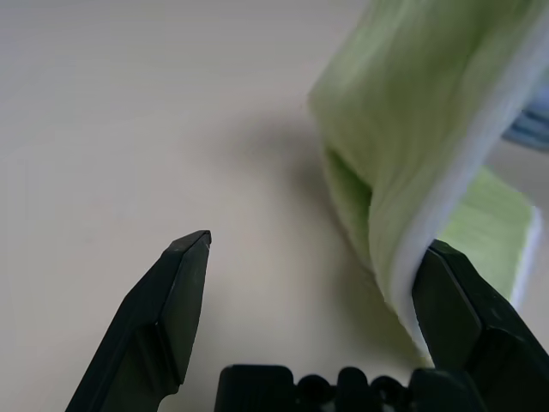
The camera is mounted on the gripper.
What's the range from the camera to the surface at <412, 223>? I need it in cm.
10.4 centimeters

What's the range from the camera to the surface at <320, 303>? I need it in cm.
19.3 centimeters

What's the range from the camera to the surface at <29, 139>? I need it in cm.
29.9 centimeters

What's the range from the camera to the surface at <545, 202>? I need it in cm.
27.2 centimeters

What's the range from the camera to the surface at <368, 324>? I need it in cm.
18.3 centimeters

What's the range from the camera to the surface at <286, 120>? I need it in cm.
34.3 centimeters

